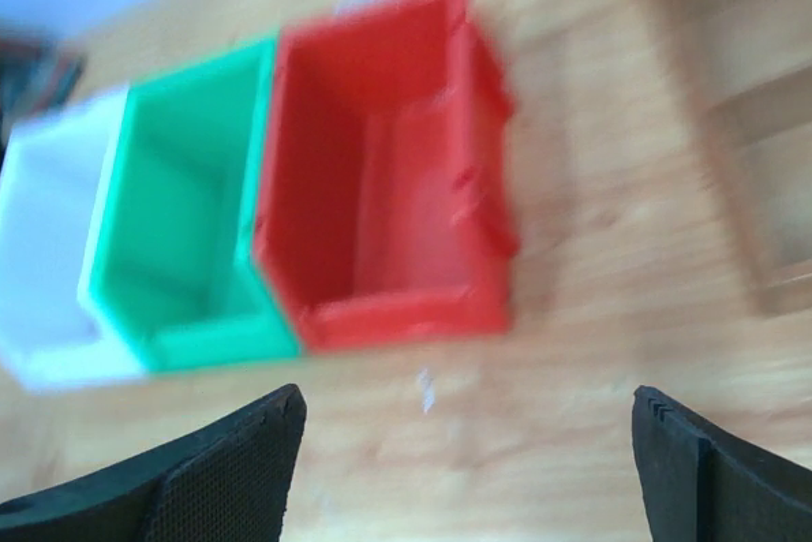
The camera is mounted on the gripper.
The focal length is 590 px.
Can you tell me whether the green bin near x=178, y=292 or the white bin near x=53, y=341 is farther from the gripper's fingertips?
white bin
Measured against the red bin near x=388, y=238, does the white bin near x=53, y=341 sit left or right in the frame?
left
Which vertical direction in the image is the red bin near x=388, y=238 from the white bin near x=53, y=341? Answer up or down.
up
